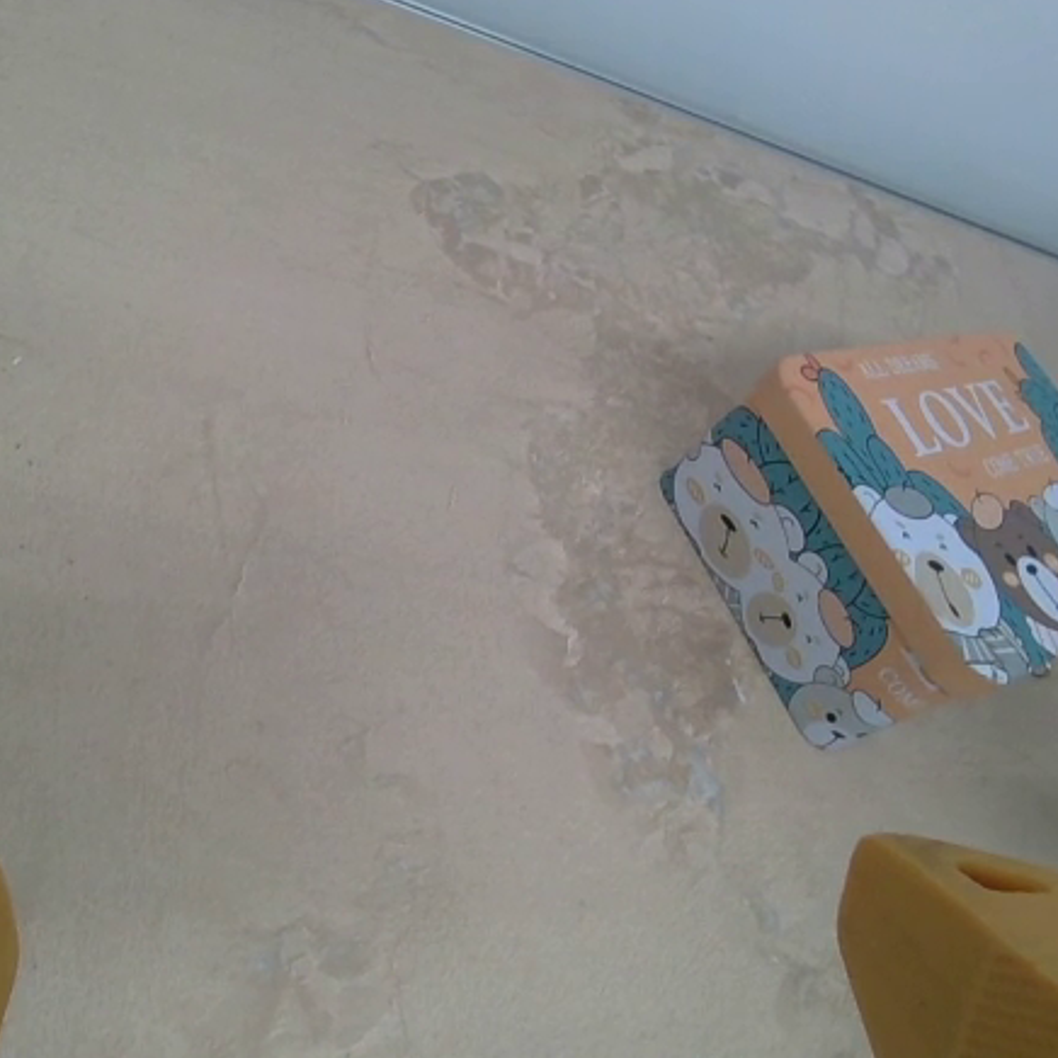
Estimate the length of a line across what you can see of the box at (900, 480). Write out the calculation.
Actual size ≈ 12.7 cm
Opposite edges: (829, 355), (1014, 680)
Apparent size = sqrt((1014 - 829)^2 + (680 - 355)^2) = 374 px
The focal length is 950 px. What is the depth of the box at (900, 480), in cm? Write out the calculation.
Distance = focal length * actual size / apparent size = 950 * 12.7 / 374 = 32.3 cm
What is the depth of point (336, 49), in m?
0.448
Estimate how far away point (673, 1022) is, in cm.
27.3
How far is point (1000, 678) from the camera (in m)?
0.292
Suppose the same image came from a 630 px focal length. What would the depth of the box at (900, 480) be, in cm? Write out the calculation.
Distance = focal length * actual size / apparent size = 630 * 12.7 / 374 = 21.4 cm
